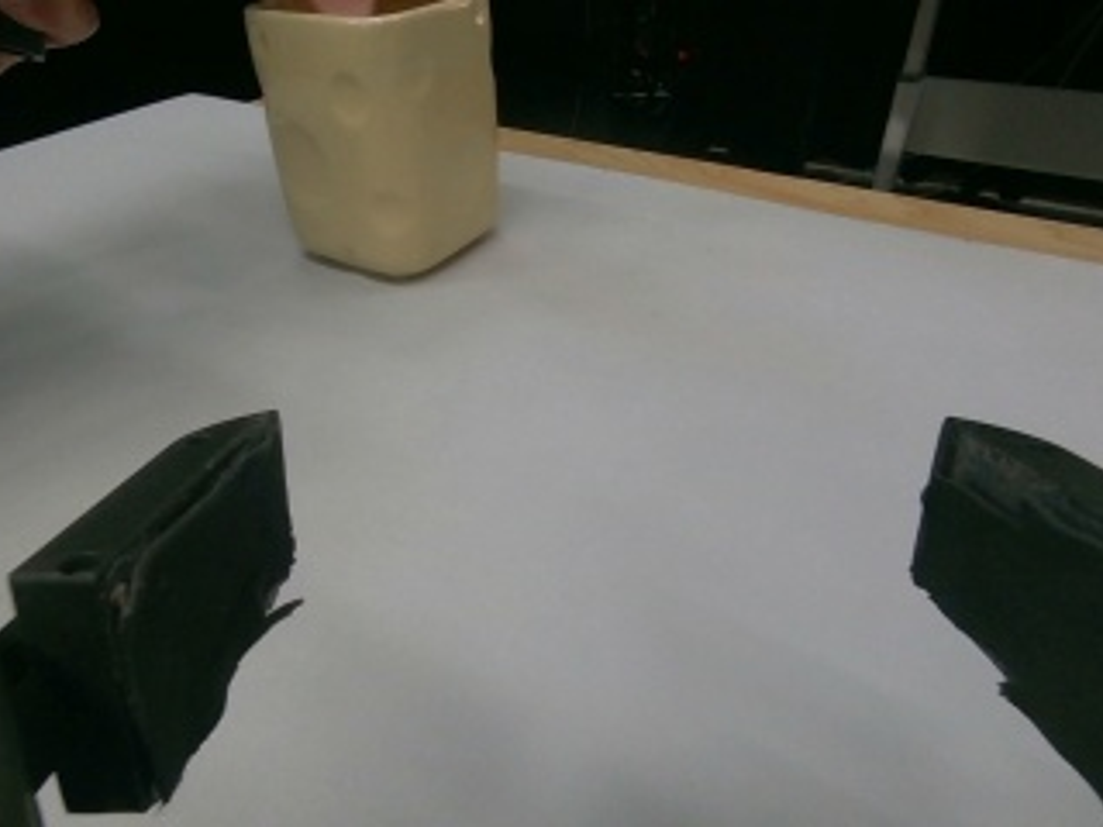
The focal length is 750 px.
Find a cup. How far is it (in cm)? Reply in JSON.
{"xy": [377, 136], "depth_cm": 29.7}
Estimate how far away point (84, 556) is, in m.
0.062
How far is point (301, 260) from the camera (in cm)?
36.4
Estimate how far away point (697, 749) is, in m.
0.166
